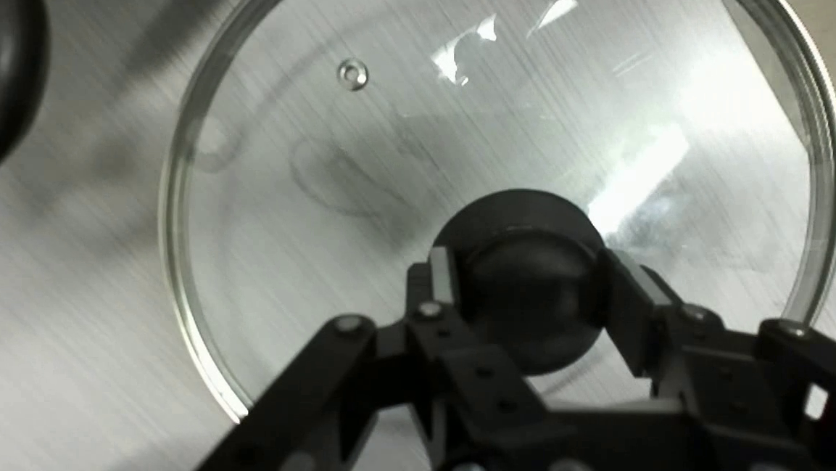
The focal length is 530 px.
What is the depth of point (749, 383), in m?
0.095
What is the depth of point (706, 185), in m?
0.253
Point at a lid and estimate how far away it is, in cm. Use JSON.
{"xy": [409, 86], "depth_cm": 24.0}
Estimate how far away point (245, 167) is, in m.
0.250
